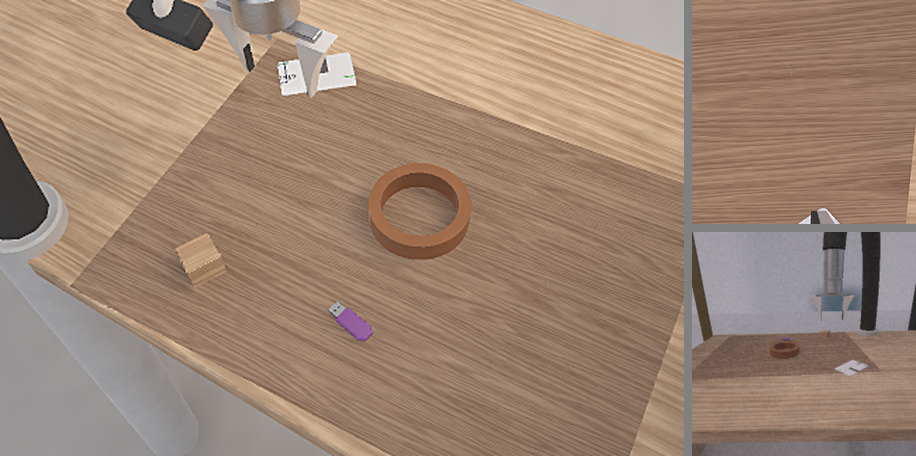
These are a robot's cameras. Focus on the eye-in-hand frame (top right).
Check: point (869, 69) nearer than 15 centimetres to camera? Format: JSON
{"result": false}
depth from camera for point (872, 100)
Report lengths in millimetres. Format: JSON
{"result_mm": 263}
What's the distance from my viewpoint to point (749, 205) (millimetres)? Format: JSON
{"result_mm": 280}
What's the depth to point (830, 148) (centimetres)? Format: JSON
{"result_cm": 27.1}
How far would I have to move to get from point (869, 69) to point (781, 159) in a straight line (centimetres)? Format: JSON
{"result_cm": 7.7}
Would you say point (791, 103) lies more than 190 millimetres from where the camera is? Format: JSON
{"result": true}
